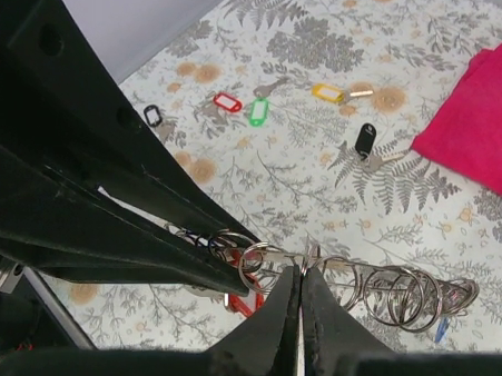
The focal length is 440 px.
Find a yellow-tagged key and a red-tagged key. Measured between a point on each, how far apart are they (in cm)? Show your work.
Yellow-tagged key: at (330, 94), depth ≈ 59.9 cm
Red-tagged key: at (224, 100), depth ≈ 62.7 cm
Gap in the image plane ≈ 15.1 cm
Depth gap = 62.7 - 59.9 = 2.8 cm
Distance = √(gap in the image plane² + depth gap²) = √(15.1² + 2.8²) = 15.4 cm
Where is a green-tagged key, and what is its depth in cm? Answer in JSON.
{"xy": [261, 106], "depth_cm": 61.1}
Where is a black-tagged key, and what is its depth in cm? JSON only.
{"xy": [366, 136], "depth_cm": 54.4}
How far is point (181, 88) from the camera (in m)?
0.66
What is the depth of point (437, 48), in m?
0.61
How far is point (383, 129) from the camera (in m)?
0.56
